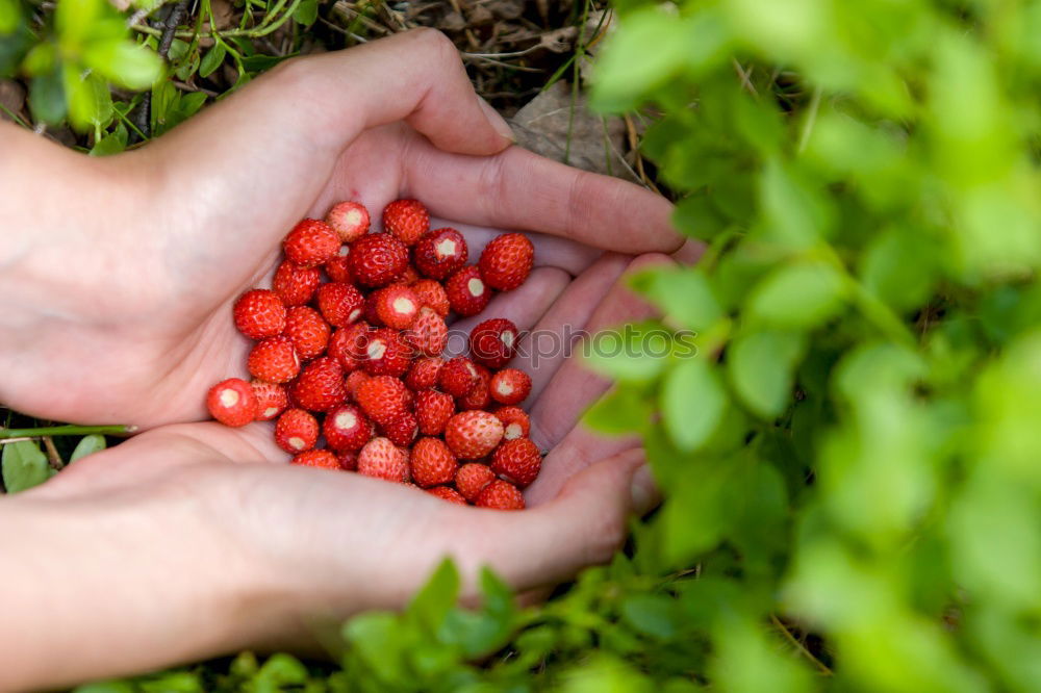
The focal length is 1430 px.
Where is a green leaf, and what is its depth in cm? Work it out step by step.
Position in the image: (692, 403)
Opposite edges: (687, 450), (696, 358)
Apparent size = sqrt((696 - 687)^2 + (450 - 358)^2) = 92 px
Physical size: about 2.1 cm
Distance from the camera = focal length * physical size / apparent size = 1430 * 2.1 / 92 = 32.6 cm
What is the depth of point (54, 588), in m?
0.425
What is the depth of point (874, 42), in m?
0.311
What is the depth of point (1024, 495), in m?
0.297
